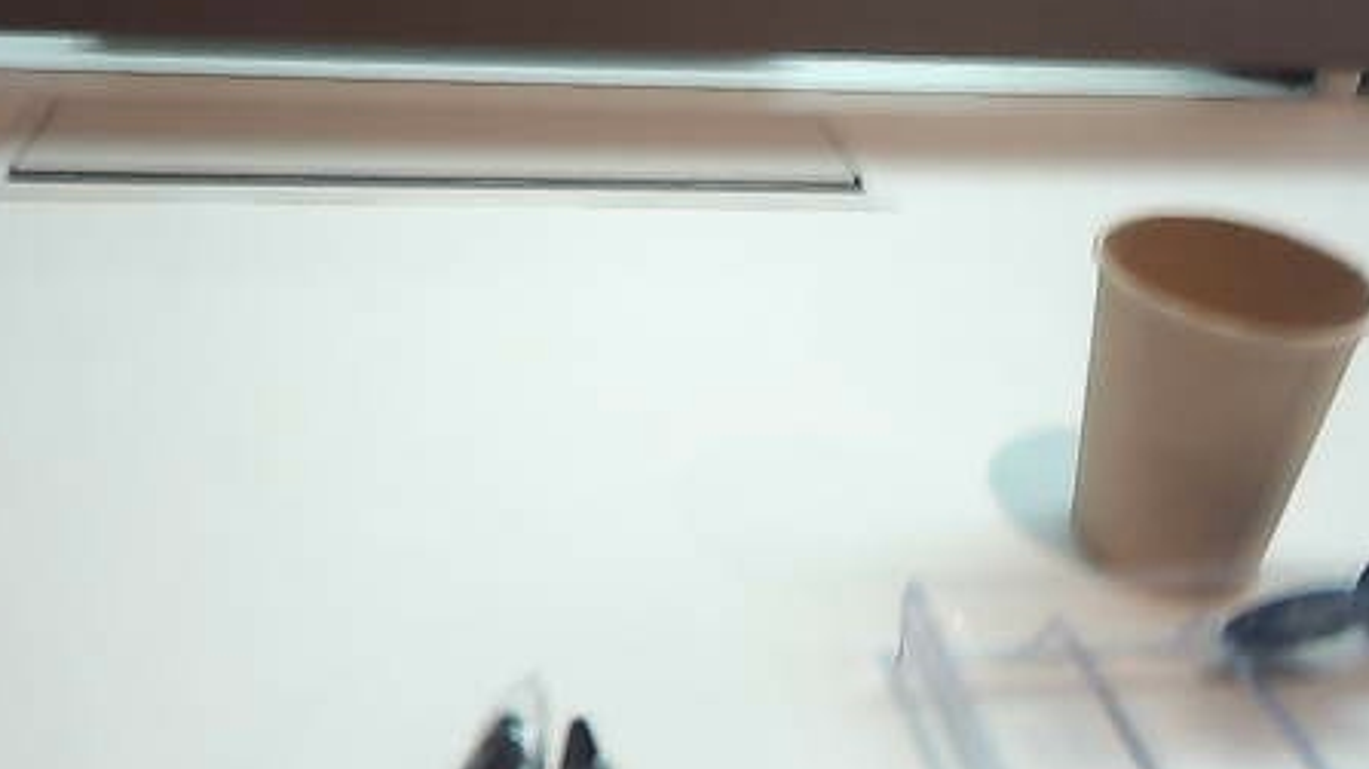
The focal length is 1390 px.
the cup near 1220,402 longest visible dimension: 109 millimeters.
